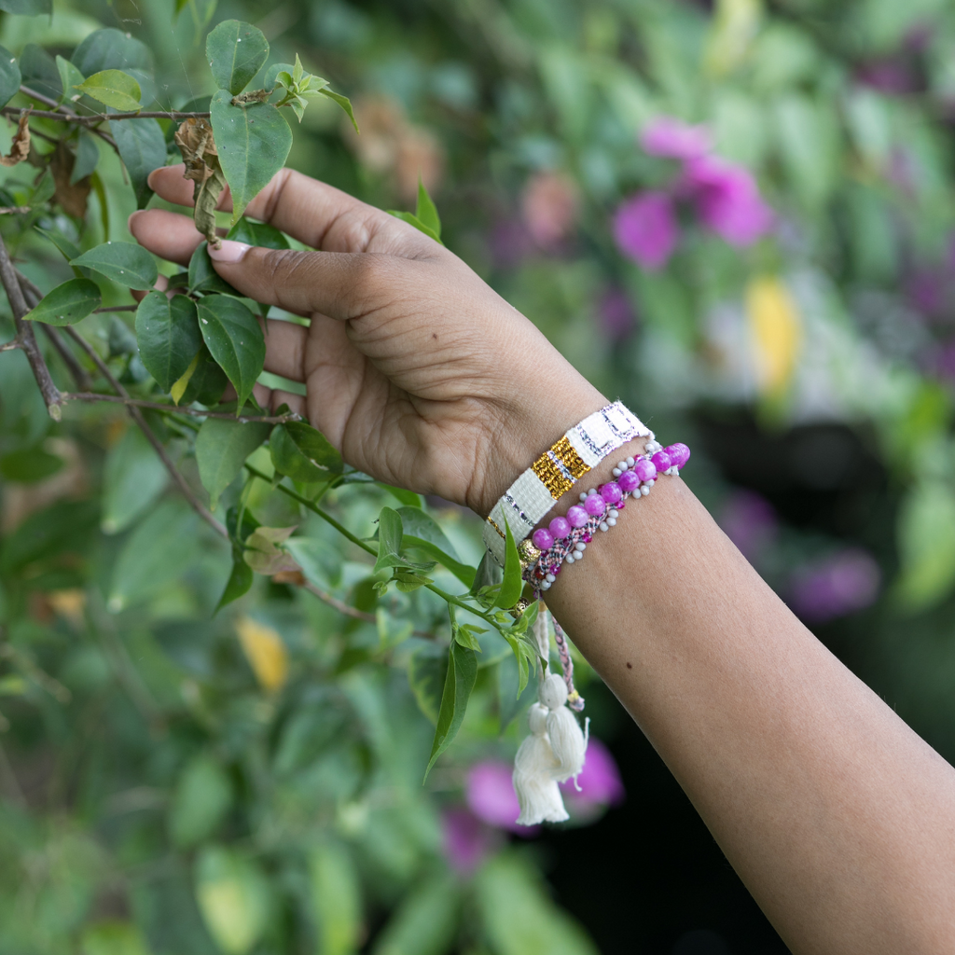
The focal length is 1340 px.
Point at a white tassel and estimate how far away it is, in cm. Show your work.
Position in the image: (538, 774)
Opposite edges: (533, 704), (540, 822)
Span in the image = √((540 - 533)² + (822 - 704)²) = 118 px
Real span ≈ 3.5 cm
Depth = focal length · real span / span in the image = 1340 · 3.5 / 118 = 39.7 cm
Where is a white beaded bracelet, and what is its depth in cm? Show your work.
Position in the image: (560, 474)
Opposite edges: (485, 541), (629, 410)
Span in the image = √((629 - 485)² + (541 - 410)²) = 195 px
Real span ≈ 5.8 cm
Depth = focal length · real span / span in the image = 1340 · 5.8 / 195 = 39.9 cm
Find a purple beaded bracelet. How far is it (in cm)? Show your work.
Position in the image: (595, 513)
Opposite edges: (524, 575), (679, 442)
Span in the image = √((679 - 524)² + (575 - 442)²) = 204 px
Real span ≈ 6.1 cm
Depth = focal length · real span / span in the image = 1340 · 6.1 / 204 = 40.1 cm
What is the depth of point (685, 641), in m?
0.401
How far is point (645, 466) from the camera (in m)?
0.400
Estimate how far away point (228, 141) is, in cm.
34.4
